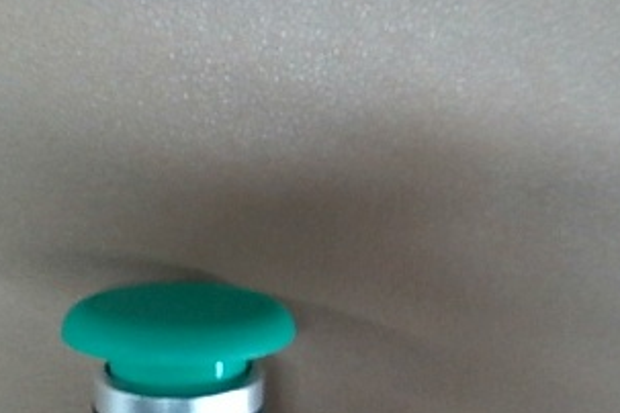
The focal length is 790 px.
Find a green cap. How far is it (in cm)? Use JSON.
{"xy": [170, 338], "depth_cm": 11.9}
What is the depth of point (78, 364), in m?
0.157
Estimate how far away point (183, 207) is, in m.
0.148
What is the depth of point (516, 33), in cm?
13.6
